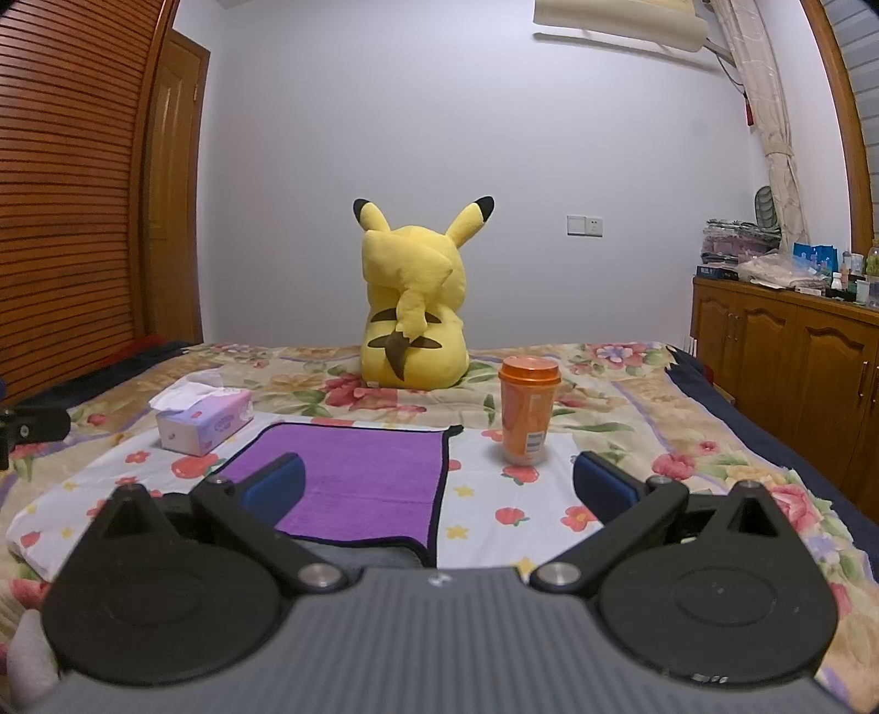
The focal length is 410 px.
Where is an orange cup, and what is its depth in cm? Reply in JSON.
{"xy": [529, 380], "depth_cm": 48.5}
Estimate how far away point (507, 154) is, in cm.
164.7
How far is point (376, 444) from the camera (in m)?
0.57
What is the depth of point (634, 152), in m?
1.57
